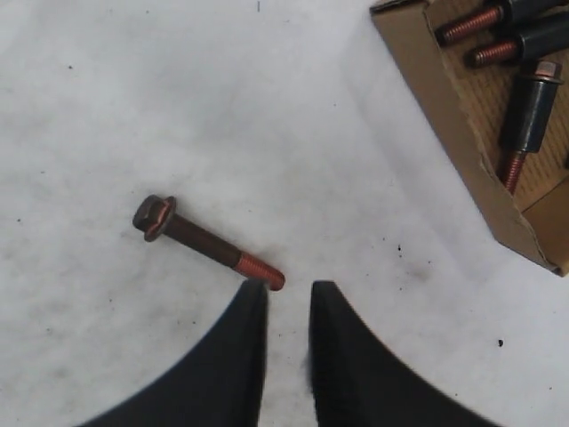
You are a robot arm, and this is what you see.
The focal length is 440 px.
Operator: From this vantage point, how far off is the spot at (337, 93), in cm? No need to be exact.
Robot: about 19 centimetres
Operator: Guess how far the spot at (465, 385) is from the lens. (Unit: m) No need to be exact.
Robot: about 0.26 metres
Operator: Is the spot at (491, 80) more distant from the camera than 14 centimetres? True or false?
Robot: true
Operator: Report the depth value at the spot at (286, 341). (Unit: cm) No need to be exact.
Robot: about 22 centimetres
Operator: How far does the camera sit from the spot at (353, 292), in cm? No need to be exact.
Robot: about 22 centimetres
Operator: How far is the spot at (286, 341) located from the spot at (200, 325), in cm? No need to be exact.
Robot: about 4 centimetres
